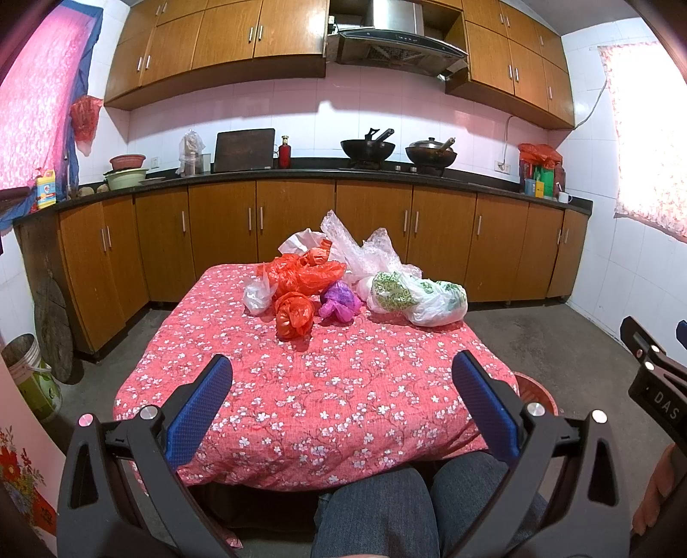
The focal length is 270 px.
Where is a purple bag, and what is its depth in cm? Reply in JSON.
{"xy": [339, 301], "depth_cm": 42.2}
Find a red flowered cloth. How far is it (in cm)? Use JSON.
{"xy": [342, 404], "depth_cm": 27.4}
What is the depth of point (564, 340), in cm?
114.5
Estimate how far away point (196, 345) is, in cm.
34.8
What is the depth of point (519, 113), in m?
1.46
